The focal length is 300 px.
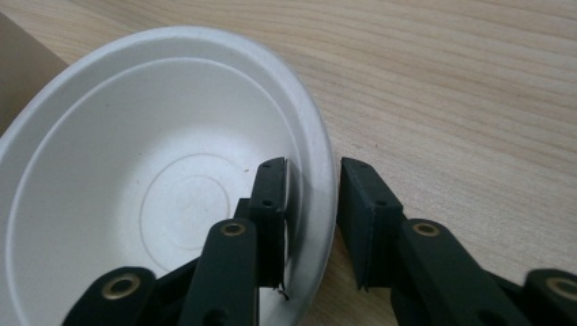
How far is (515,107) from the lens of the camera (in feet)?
0.381

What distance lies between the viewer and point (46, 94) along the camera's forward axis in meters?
0.119

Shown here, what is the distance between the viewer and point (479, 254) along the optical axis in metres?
0.105

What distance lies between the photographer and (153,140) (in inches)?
5.72

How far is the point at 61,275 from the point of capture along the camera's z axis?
115 mm

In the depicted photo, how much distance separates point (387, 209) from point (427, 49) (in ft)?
0.324

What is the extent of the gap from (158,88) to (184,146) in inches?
1.16

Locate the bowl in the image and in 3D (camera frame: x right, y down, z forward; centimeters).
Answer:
[138, 204], at (-7.4, 2.1, 14.5)

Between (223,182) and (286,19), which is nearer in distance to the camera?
(223,182)

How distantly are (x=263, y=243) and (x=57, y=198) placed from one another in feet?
0.358

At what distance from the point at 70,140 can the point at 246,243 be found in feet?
0.369

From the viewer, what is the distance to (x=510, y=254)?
0.336 ft

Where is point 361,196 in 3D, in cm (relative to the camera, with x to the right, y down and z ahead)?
(1.9, 0.9, 7.7)

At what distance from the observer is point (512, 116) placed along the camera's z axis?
0.116 m

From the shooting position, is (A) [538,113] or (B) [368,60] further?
(B) [368,60]

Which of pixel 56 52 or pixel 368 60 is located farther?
pixel 56 52

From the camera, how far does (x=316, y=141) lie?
9.7 cm

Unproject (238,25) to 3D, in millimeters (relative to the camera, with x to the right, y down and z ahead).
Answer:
(-29, -82, 174)
